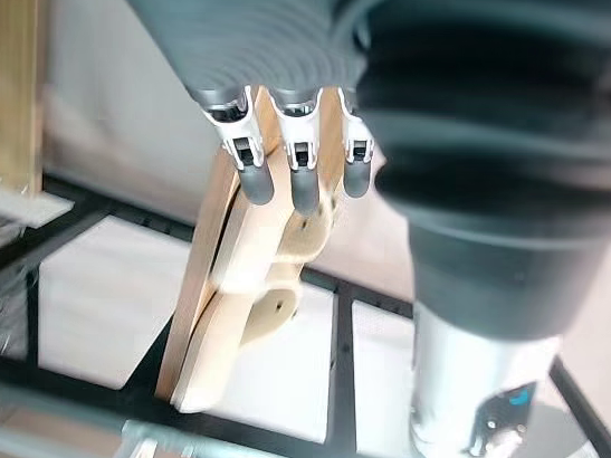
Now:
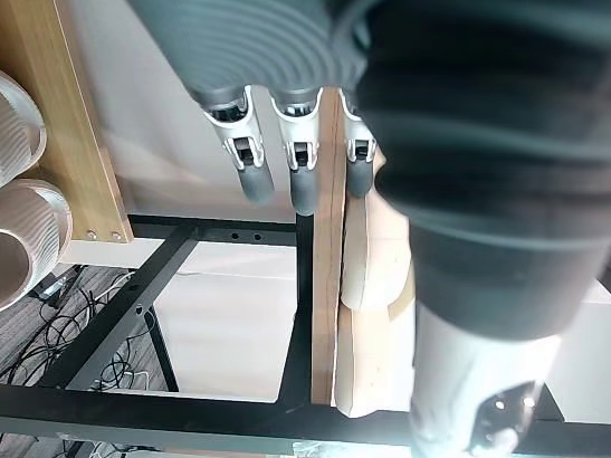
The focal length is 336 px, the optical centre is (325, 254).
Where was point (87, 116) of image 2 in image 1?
[33, 70]
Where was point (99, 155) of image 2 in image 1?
[33, 108]
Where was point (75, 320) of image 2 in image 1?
out of view
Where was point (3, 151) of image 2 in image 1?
out of view
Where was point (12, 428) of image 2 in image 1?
out of view
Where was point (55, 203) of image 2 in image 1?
out of view
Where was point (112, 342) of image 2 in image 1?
out of view
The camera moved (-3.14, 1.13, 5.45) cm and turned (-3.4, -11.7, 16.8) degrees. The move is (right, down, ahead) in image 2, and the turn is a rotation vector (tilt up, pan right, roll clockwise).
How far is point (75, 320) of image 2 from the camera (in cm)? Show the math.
Match in image 1: out of view, so can't triangulate
Depth ≈ 99.8 cm
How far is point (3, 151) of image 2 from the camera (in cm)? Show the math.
Match in image 1: out of view, so can't triangulate
Depth ≈ 26.0 cm
